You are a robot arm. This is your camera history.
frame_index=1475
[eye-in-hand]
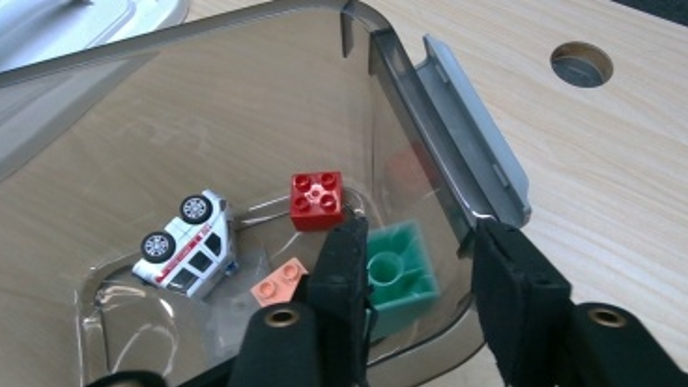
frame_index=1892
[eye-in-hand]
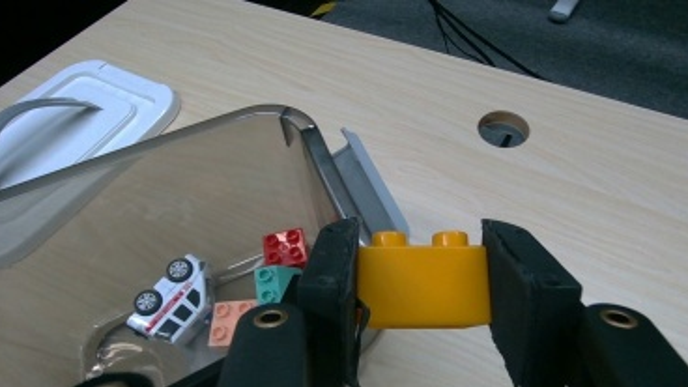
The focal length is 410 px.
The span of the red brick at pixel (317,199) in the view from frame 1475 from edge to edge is 0.032m.
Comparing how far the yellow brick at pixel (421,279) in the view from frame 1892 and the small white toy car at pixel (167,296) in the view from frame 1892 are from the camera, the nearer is the yellow brick.
